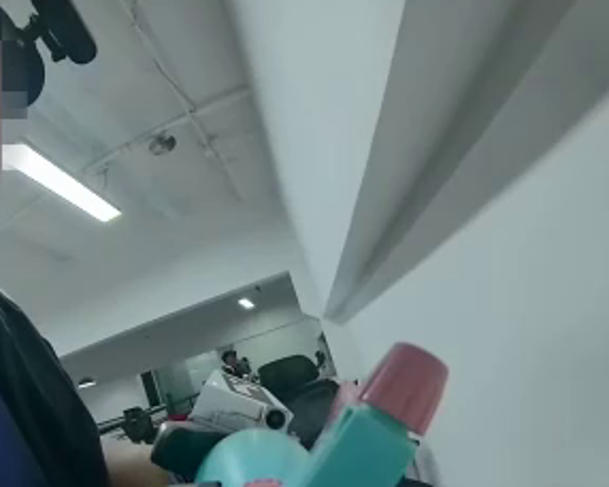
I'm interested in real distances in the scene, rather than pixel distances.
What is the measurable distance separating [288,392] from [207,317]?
4.682 m

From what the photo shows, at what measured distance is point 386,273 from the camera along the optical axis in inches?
50.94

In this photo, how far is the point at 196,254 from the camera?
3712 millimetres

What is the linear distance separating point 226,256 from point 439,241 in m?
3.140

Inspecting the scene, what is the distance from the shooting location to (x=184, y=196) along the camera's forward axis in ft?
11.739

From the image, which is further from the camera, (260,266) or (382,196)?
(260,266)

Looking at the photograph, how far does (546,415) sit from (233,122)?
2797mm

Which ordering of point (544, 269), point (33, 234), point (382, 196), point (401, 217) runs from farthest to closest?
point (33, 234) > point (401, 217) > point (382, 196) > point (544, 269)

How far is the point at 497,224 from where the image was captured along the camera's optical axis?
549mm

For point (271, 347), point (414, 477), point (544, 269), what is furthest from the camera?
point (271, 347)

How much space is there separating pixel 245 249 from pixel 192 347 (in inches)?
117.54

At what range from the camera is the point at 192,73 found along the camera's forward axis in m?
2.123

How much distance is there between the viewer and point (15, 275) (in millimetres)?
3282

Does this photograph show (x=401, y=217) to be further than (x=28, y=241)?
No

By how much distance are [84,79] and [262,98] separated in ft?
4.275

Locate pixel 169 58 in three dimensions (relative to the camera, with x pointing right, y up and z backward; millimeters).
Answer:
(-819, 1238, -1941)

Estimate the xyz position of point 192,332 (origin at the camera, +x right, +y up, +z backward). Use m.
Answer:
(-2.117, -1.636, -5.647)

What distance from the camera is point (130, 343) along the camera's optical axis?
5.579 meters

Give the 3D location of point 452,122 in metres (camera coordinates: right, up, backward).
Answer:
(0.266, 0.227, -0.578)

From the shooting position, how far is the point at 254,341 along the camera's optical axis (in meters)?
6.075

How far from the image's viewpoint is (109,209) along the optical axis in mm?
2515

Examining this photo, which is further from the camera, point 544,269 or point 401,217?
point 401,217

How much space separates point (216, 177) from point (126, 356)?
170.10 inches
